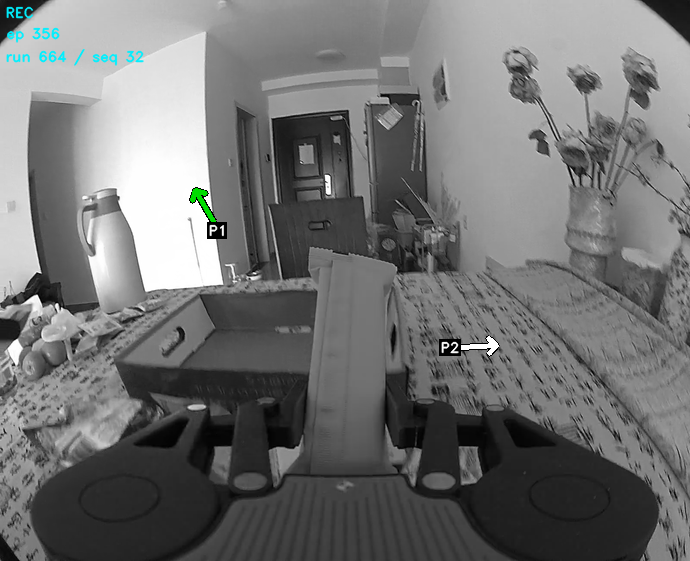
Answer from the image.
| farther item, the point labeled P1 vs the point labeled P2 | The point labeled P1 |
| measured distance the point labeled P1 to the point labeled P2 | 9 ft |
